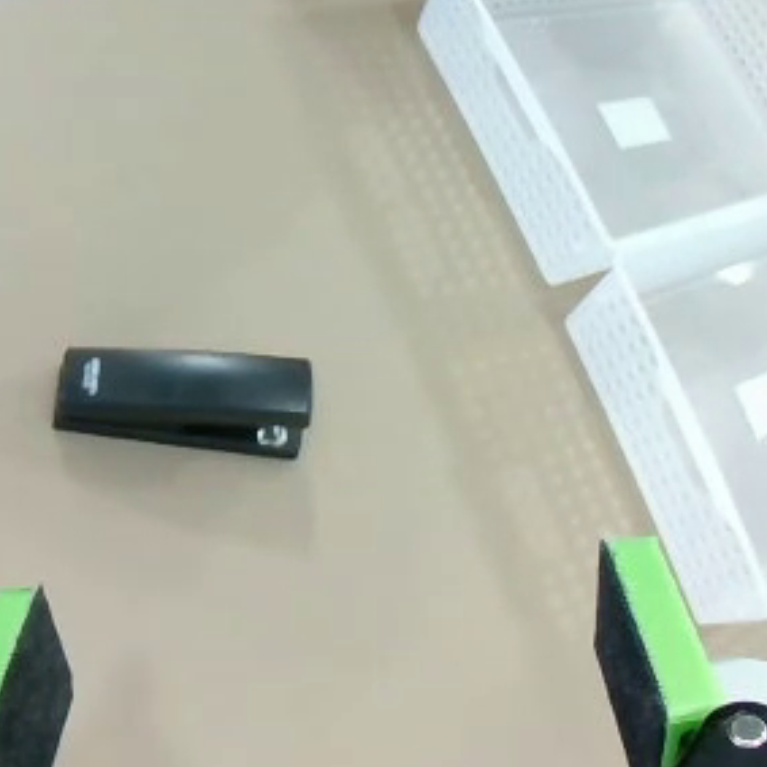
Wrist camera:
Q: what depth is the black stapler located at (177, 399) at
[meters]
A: 0.426 m
